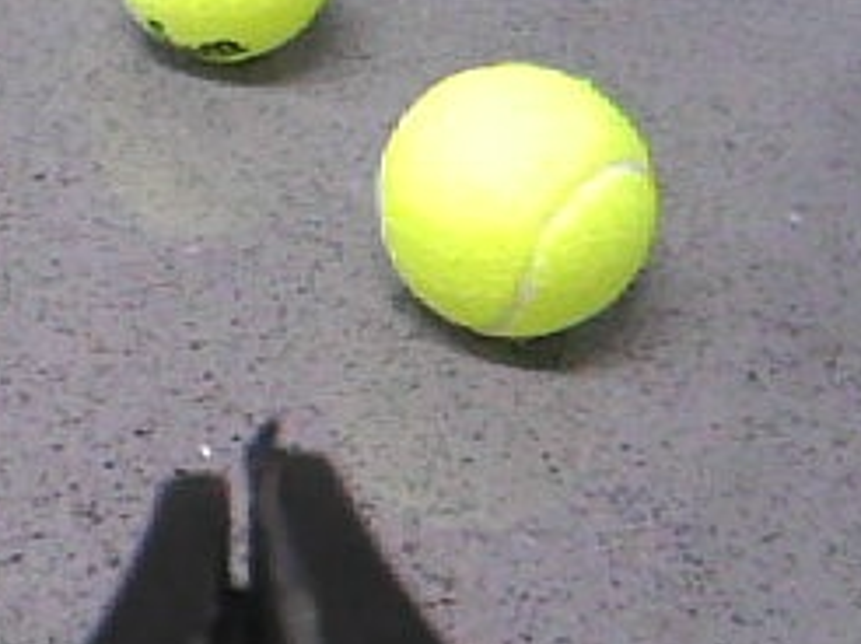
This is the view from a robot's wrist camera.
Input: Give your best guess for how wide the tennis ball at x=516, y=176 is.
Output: around 65 mm
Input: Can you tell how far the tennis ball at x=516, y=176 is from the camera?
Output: around 397 mm
